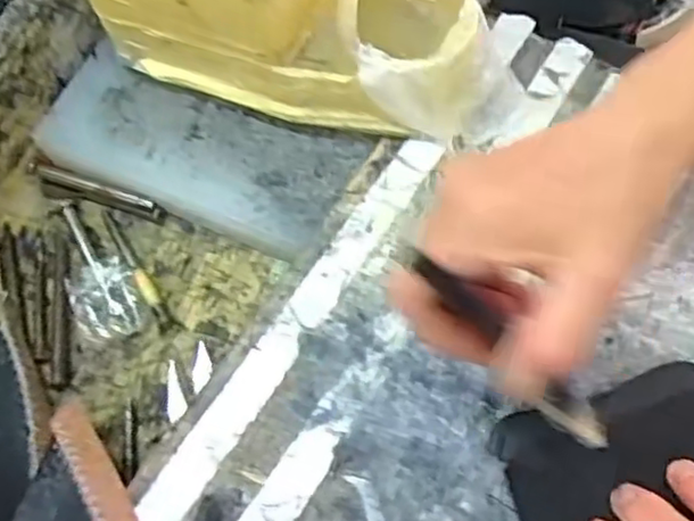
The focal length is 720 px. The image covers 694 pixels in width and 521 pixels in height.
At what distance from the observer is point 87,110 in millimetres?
414

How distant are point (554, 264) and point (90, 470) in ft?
0.742

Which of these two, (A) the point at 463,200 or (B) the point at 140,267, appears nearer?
(A) the point at 463,200

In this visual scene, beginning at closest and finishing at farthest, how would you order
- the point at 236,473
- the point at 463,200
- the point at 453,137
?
the point at 463,200, the point at 236,473, the point at 453,137

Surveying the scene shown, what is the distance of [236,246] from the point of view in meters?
0.405

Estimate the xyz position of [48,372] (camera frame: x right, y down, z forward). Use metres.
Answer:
(-0.158, 0.059, 0.379)

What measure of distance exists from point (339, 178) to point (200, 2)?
11.1cm

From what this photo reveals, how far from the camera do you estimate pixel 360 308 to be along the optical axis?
34.4 cm

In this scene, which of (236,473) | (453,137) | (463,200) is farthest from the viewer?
(453,137)

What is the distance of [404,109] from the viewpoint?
0.362 metres

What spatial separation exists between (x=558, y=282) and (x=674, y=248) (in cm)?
14.6

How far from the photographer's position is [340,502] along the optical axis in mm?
309

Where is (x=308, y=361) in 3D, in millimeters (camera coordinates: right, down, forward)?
(-18, 47, 335)

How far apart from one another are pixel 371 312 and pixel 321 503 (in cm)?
9.0

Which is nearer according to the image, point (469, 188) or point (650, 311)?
point (469, 188)

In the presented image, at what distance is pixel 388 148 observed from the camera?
37.7 centimetres

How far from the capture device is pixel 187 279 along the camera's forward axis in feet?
1.310

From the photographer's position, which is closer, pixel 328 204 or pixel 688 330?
pixel 688 330

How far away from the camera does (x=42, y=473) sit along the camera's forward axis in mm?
336

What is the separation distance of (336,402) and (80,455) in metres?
0.121

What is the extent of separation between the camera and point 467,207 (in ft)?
0.782

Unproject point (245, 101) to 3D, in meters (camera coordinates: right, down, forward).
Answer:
(-0.056, -0.087, 0.392)

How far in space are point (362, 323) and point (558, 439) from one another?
0.101 meters
